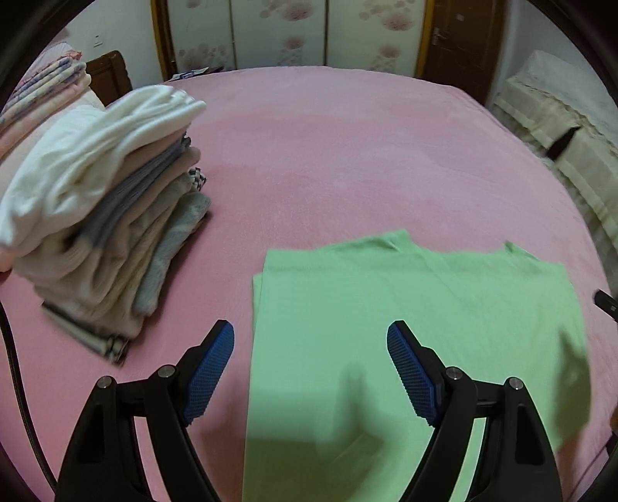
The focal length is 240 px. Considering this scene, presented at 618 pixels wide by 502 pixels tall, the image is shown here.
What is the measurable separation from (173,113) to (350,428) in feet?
0.99

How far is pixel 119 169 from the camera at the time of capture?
0.438ft

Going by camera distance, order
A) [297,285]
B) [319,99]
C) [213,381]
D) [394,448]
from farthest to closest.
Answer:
[319,99]
[297,285]
[394,448]
[213,381]

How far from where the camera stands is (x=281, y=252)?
24.5cm

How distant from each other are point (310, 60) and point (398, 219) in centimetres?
183.6

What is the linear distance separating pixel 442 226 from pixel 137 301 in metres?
0.37

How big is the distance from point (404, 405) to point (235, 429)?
146mm

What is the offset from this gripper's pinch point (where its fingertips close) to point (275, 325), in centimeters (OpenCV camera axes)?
(-2.8, 2.3, 7.3)

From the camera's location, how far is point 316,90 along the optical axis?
0.60 m

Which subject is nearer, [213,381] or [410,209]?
[213,381]

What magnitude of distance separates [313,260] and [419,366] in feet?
0.57

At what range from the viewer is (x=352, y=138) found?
0.40m

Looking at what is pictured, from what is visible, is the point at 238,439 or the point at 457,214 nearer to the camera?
the point at 238,439

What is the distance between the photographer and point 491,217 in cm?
29.0

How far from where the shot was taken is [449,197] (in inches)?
12.26

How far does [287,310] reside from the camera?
0.21m

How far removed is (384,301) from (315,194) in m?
0.17

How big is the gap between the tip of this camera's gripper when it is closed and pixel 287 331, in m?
0.08

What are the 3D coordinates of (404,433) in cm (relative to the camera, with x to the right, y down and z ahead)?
(8.2, 14.6, 14.9)

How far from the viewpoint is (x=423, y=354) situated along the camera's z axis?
82 mm

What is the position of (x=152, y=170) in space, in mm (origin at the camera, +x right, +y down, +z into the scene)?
(-148, -85, 179)

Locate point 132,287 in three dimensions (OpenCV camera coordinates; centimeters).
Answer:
(-16.7, 2.6, 18.0)

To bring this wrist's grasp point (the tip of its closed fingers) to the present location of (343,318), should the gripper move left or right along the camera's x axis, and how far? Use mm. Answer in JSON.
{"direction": "right", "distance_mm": 32}

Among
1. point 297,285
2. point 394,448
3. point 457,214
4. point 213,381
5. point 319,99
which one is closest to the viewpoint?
point 213,381

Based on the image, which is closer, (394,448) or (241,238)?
(394,448)

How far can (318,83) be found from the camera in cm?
66.5

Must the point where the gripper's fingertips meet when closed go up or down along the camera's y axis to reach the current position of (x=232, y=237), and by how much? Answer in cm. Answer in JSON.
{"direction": "up", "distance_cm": 6.1}
